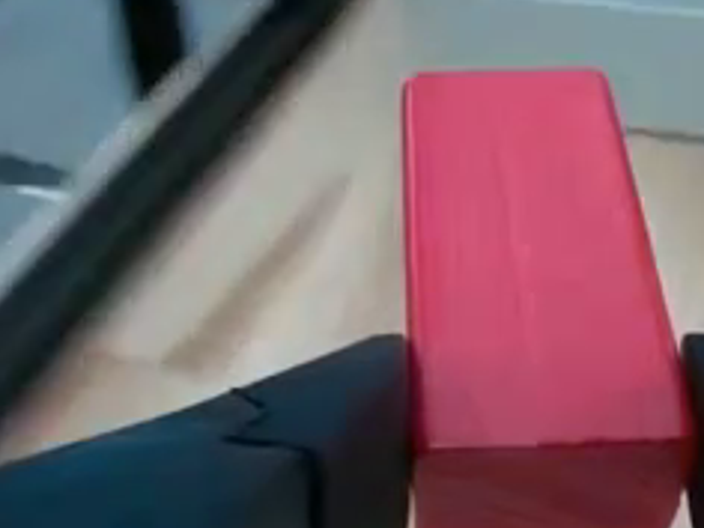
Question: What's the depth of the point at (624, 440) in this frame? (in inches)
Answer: about 3.6 in

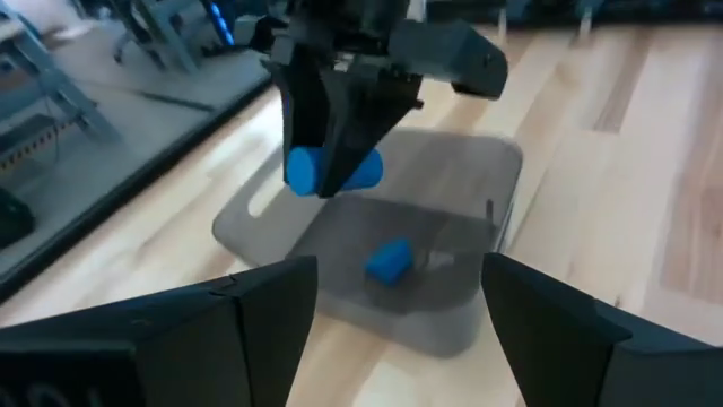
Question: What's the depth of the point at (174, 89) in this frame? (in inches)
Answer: about 119.9 in

